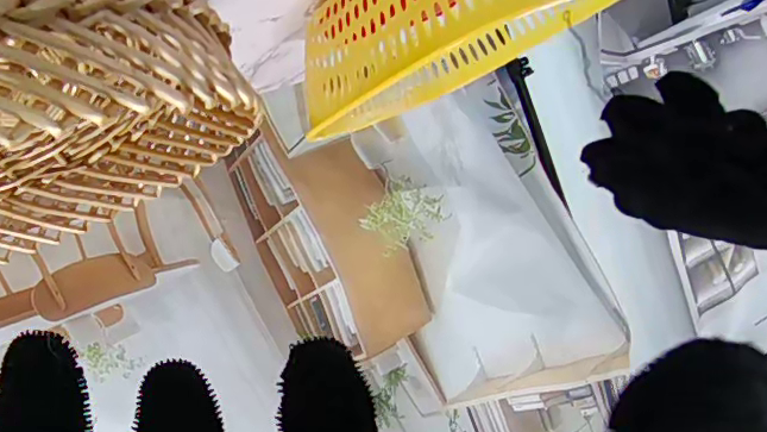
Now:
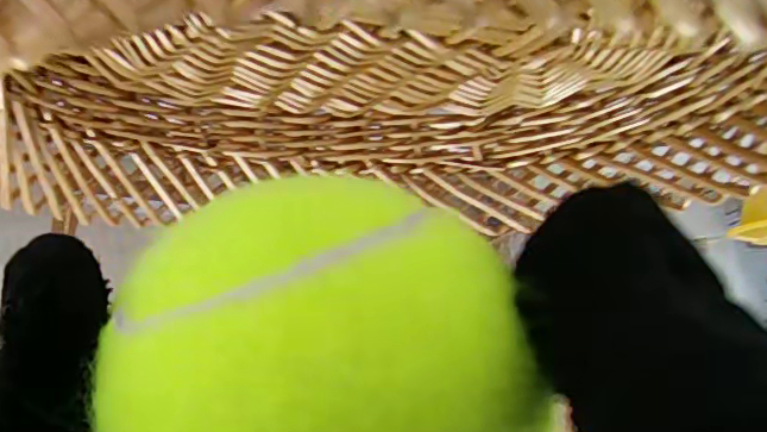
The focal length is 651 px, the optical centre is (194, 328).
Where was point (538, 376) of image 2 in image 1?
moved
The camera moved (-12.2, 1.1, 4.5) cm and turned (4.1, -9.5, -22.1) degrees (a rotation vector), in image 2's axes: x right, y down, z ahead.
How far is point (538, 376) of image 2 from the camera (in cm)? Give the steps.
In image 1: it moved, so can't triangulate
Depth ≈ 8.3 cm
